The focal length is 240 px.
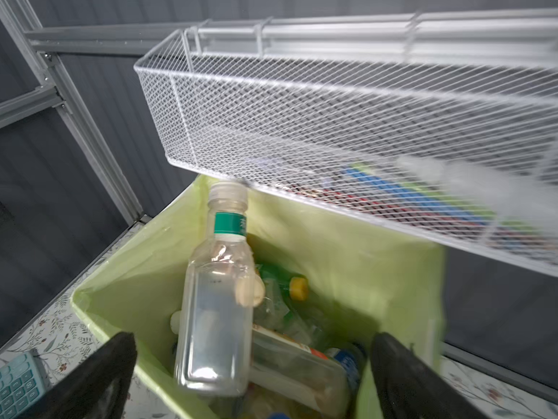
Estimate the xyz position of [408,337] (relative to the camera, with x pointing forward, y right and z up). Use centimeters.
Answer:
(20.5, 10.0, -9.4)

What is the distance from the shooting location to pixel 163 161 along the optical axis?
0.53 metres

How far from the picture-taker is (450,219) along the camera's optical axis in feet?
0.67

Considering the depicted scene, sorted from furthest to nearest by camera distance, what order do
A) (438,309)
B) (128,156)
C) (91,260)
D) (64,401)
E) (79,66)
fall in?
1. (91,260)
2. (128,156)
3. (79,66)
4. (438,309)
5. (64,401)

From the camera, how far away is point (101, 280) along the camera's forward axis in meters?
0.23

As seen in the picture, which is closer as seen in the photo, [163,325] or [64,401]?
[64,401]

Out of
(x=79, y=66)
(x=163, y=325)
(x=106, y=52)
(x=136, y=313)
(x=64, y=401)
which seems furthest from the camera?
(x=79, y=66)

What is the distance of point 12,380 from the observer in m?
0.41

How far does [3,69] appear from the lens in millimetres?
413

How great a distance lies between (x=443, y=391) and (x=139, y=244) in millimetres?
274

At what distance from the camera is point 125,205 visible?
2.353ft

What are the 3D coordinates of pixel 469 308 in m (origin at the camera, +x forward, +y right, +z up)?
(0.421, 0.296, -0.145)

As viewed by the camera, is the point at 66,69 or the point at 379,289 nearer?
the point at 379,289

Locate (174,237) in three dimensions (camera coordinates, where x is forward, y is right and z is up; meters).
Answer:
(0.297, -0.135, -0.034)

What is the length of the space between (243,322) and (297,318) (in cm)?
16.5

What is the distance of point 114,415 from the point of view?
77 mm

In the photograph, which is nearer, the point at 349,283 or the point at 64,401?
the point at 64,401

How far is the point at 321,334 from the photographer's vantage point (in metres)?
0.37

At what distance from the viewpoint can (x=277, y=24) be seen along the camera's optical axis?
25.7 centimetres

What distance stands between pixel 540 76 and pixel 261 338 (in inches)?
12.16

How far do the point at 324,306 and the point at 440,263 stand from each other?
212 millimetres

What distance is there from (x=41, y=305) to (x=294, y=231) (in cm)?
71.9

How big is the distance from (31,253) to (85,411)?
2.346 ft
